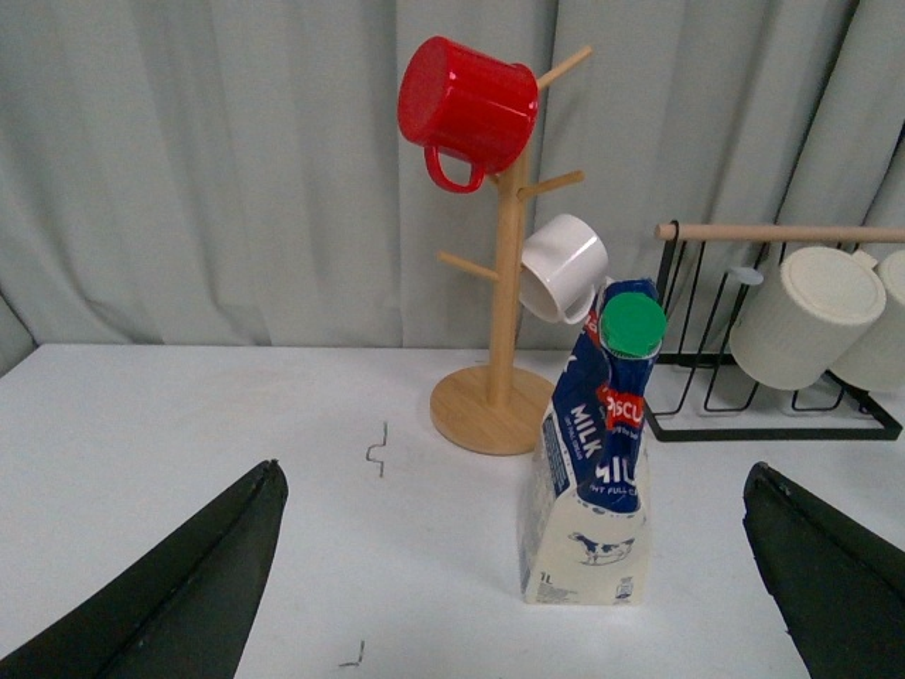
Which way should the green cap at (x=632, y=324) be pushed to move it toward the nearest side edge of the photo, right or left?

right

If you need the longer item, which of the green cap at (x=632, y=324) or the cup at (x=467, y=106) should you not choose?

the green cap

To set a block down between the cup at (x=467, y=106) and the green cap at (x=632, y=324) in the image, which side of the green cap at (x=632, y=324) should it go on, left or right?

left

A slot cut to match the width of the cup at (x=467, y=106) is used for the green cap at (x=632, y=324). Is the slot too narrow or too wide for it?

too wide

